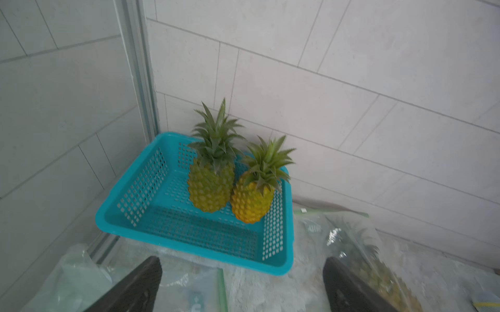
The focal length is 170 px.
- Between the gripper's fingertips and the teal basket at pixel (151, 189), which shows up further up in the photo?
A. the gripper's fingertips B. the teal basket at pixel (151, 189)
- B.
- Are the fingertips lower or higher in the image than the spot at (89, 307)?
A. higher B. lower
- A.
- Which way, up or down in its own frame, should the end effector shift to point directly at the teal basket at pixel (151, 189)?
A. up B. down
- B.
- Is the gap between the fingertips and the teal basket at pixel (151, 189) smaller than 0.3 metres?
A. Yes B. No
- B.
